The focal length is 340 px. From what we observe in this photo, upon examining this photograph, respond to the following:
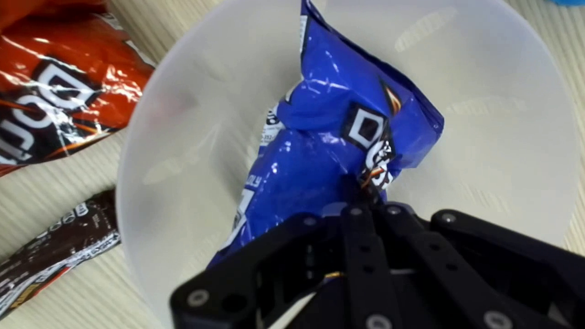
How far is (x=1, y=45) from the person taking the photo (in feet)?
0.456

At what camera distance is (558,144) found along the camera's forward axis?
0.163 m

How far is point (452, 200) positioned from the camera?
234 mm

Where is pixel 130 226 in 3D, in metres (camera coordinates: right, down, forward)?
(-0.069, 0.026, 0.141)

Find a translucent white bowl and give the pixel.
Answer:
[507, 92]

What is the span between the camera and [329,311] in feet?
0.273

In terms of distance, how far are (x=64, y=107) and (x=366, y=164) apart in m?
0.141

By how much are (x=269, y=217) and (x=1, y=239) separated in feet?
0.659

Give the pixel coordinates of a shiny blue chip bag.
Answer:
(311, 156)

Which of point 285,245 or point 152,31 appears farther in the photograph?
point 152,31

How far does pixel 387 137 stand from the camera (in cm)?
14.4

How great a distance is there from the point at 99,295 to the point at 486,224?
255mm

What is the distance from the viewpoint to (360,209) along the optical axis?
0.129 metres

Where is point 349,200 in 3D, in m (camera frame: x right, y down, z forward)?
(0.024, 0.016, 0.144)

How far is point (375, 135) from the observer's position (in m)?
0.143

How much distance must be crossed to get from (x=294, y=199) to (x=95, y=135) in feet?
0.343

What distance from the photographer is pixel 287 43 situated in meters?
0.200

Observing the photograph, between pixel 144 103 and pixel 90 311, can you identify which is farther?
pixel 90 311
